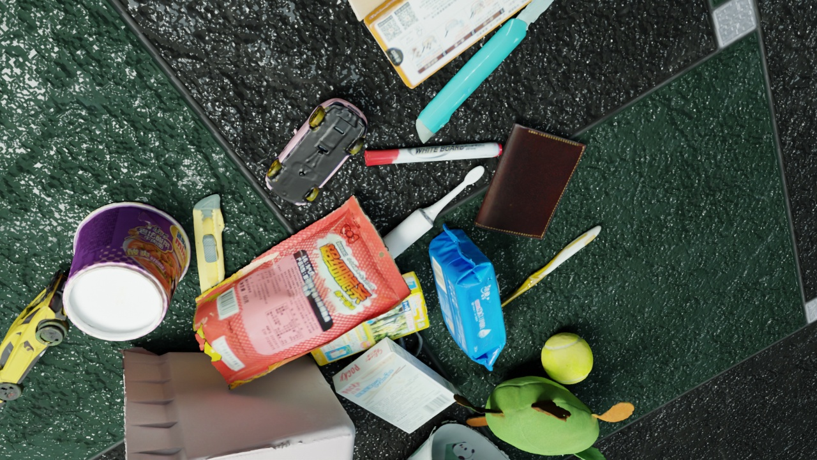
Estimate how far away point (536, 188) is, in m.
0.642
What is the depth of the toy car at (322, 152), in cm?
57.0
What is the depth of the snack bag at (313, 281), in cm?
59.7
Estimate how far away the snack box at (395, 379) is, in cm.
71.7
